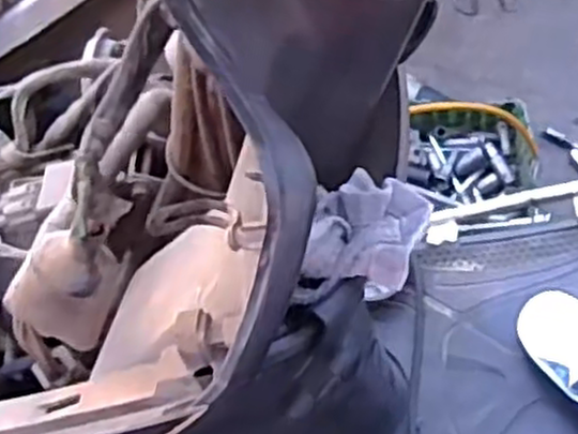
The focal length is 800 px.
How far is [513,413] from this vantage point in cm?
79.4

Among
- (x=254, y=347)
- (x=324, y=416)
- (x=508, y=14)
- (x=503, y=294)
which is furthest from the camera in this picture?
(x=508, y=14)

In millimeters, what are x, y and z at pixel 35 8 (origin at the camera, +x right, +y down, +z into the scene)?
(-195, -163, 662)

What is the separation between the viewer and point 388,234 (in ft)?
1.29

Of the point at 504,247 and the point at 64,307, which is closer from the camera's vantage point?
the point at 64,307

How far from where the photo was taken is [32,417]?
0.39 metres

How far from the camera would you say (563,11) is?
1.64 meters

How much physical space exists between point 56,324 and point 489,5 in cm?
148.0

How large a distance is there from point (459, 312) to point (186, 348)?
0.61 meters

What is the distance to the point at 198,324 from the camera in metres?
0.32

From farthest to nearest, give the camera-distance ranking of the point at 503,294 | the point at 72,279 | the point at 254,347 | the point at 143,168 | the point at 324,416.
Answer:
1. the point at 503,294
2. the point at 324,416
3. the point at 143,168
4. the point at 72,279
5. the point at 254,347

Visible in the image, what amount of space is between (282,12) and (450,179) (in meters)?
1.00

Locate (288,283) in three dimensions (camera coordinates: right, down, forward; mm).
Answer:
(0, 24, 292)

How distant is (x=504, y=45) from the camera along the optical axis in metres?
1.60

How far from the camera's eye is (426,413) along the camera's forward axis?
82.2cm

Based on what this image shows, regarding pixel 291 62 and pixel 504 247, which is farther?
pixel 504 247

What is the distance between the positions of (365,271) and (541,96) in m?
1.24

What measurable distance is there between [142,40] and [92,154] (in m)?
0.06

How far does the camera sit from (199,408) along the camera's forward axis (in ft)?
1.11

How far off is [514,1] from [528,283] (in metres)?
0.97

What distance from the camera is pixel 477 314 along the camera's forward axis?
2.872ft

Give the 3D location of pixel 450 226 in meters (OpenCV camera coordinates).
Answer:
(0.193, 0.011, 0.945)

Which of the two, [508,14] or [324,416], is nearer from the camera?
[324,416]
